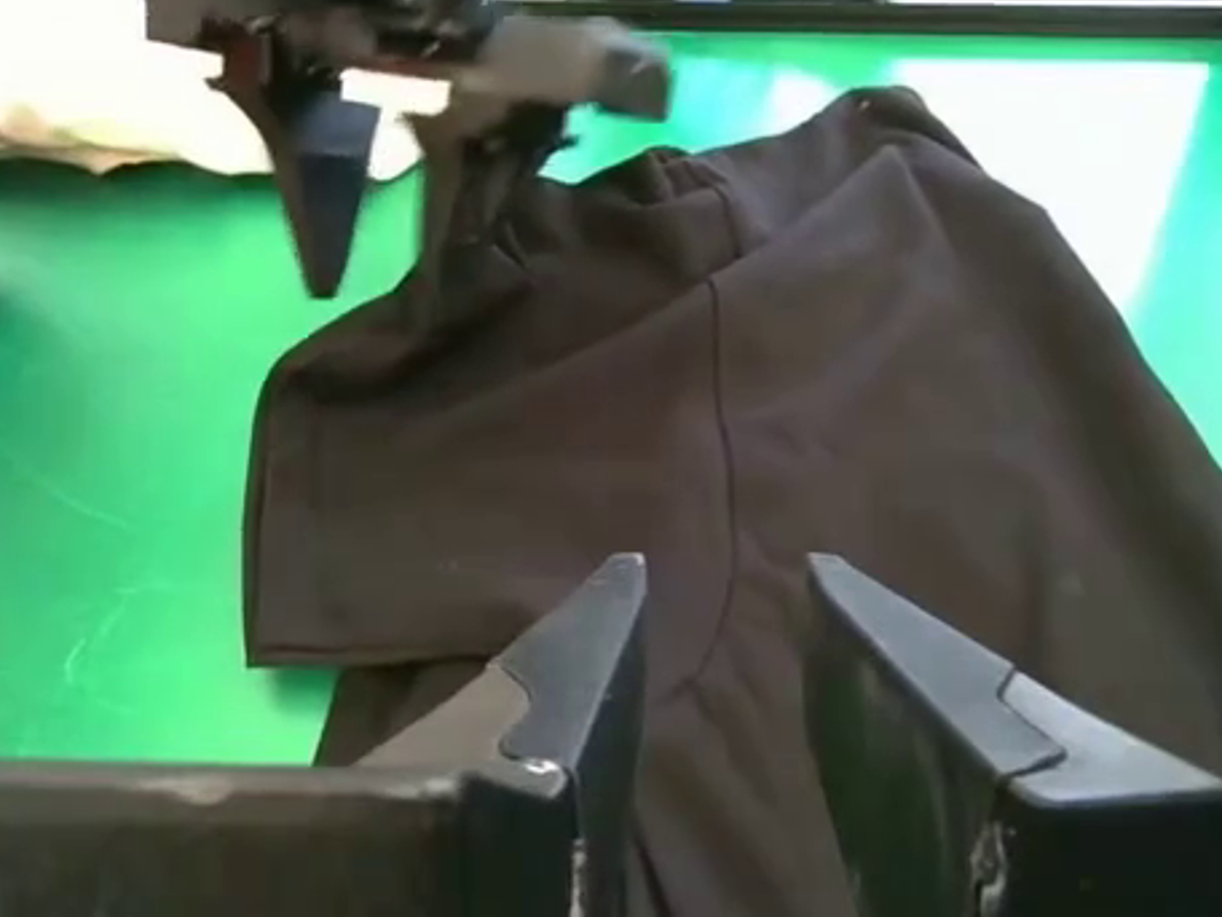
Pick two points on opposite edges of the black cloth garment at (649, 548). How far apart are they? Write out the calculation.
Actual size ≈ 28.7 cm
Opposite edges: (250, 639), (1189, 427)
Apparent size = √((1189 - 250)² + (639 - 427)²) = 963 px
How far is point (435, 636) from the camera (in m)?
0.238
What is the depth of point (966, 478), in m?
0.263
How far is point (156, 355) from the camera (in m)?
0.356
